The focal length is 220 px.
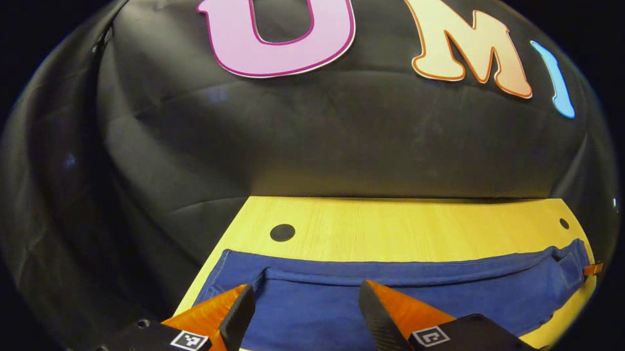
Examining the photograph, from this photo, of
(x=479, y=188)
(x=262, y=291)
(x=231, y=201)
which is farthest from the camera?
(x=231, y=201)

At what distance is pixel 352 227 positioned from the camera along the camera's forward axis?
425 millimetres

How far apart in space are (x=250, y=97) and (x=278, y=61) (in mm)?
100

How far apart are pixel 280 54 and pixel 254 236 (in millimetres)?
421

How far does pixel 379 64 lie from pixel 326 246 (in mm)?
393

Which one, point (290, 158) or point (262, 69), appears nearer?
point (262, 69)

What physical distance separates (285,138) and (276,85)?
12.5cm

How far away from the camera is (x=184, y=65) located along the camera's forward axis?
0.344 metres

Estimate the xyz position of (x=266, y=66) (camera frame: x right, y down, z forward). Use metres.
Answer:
(-0.081, -0.232, 0.337)

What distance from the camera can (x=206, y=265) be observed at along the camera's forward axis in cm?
35.8

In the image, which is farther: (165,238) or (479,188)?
(165,238)

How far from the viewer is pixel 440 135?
1.170 ft

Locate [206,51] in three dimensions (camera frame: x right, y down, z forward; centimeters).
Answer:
(-21.0, -29.9, 32.4)

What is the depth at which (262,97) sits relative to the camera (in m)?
0.379

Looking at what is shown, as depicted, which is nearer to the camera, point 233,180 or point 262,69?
point 262,69

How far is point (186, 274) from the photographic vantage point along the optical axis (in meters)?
0.596

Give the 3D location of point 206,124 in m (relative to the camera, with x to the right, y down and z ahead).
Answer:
(-0.239, -0.140, 0.431)

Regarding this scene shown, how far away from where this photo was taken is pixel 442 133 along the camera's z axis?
0.353 m

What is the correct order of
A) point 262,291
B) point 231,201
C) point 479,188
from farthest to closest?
1. point 231,201
2. point 479,188
3. point 262,291

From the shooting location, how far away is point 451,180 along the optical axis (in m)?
0.409

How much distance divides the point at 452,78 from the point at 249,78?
0.375m

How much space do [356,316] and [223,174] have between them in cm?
47.1

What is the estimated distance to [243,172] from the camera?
502mm
